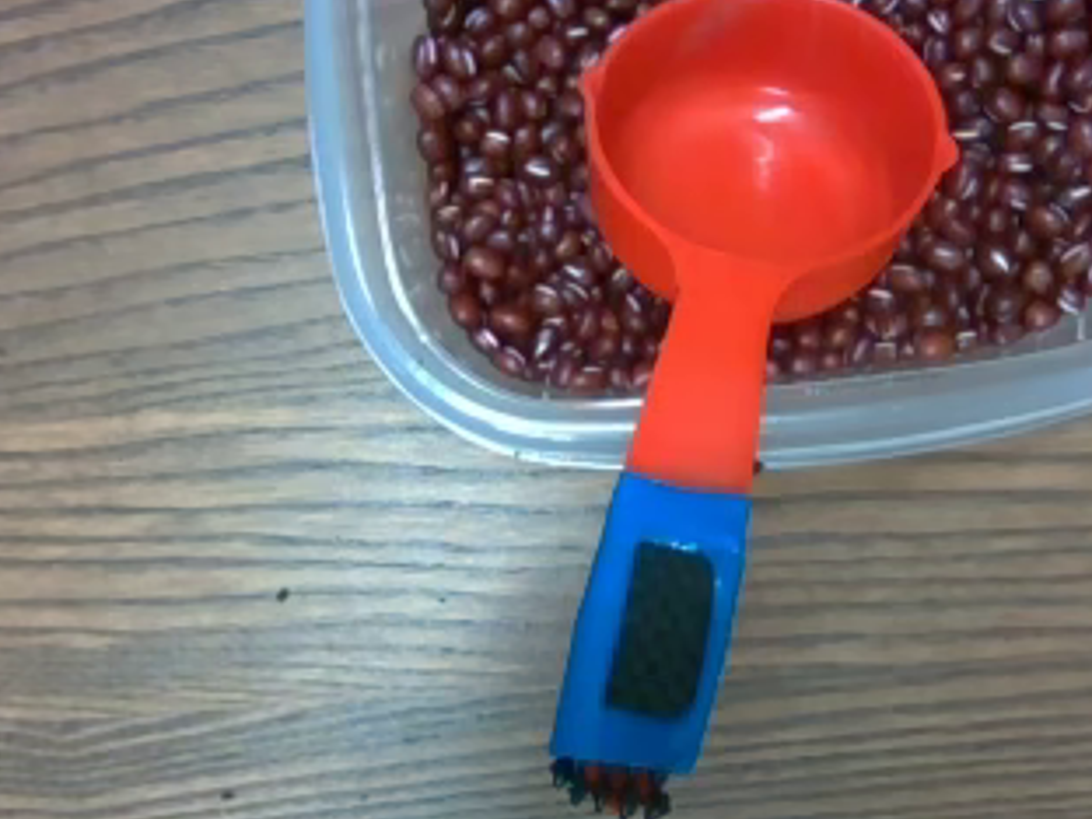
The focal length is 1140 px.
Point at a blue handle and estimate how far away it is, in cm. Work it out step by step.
Location: (677, 519)
Endpoints: (622, 765), (684, 492)
Apparent size = √((684 - 622)² + (765 - 492)²) = 280 px
True size ≈ 4.3 cm
Depth = focal length × true size / apparent size = 1140 × 4.3 / 280 = 17.5 cm
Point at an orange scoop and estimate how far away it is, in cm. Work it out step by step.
Location: (771, 141)
Endpoints: (590, 139), (841, 299)
Apparent size = √((841 - 590)² + (299 - 139)²) = 298 px
True size ≈ 5.4 cm
Depth = focal length × true size / apparent size = 1140 × 5.4 / 298 = 20.7 cm
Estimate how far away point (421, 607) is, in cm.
26.9
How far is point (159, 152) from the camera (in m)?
0.262
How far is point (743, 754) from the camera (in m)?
0.267
